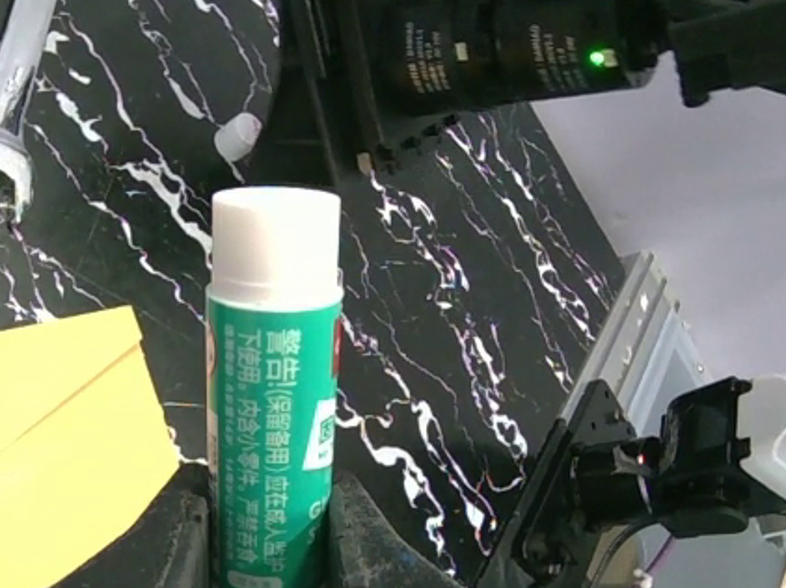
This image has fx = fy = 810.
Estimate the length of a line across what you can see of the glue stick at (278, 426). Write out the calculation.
Physical size ~ 1.8 cm
Opposite edges: (207, 426), (334, 426)
Size in the image = 334 - 207 = 127 px
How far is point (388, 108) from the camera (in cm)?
36.0
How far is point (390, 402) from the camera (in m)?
0.50
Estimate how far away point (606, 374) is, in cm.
68.5
